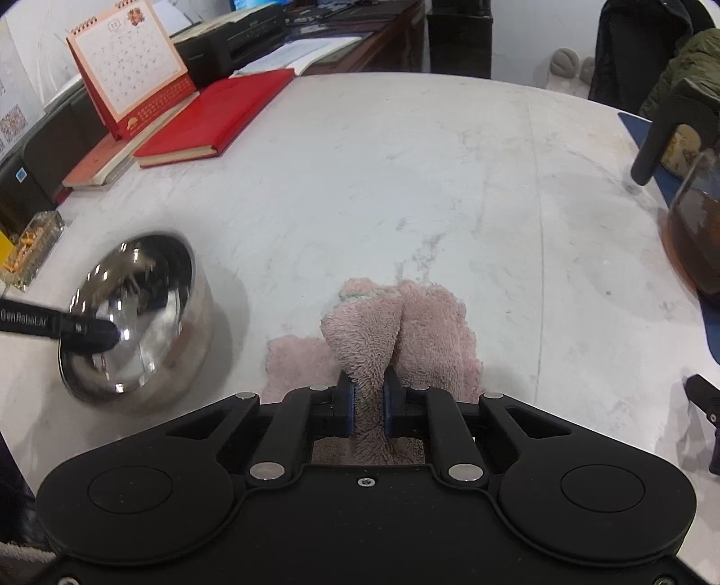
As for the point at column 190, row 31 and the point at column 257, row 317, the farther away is the point at column 190, row 31.
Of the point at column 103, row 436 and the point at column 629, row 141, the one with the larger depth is the point at column 629, row 141.
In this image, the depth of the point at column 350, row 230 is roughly 26.4 centimetres.
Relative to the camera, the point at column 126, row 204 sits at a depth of 36.4 centimetres.
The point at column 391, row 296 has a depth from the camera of 14.4 centimetres.
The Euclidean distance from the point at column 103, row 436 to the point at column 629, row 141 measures 63.7 centimetres.
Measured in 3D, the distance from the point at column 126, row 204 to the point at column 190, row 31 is 67.8 centimetres.
